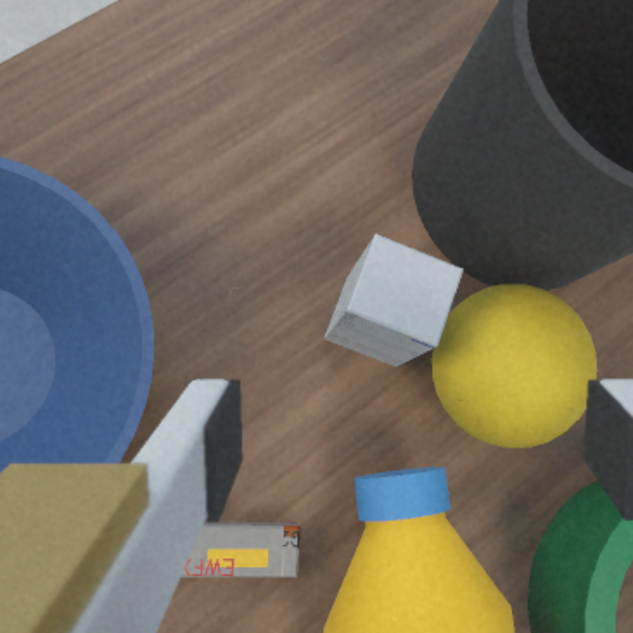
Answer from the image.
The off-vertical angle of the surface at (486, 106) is 0 deg.
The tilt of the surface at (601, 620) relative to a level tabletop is 0 deg.
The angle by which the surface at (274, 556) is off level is 0 deg.
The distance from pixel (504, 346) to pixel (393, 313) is 3.9cm.
